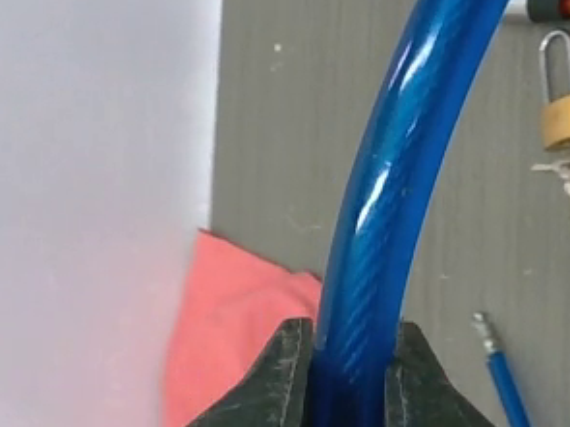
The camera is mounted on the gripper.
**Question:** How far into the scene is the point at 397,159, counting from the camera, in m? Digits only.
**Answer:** 0.108

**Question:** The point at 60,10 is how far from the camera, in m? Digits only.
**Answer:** 0.736

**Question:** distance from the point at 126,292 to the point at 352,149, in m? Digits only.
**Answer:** 0.295

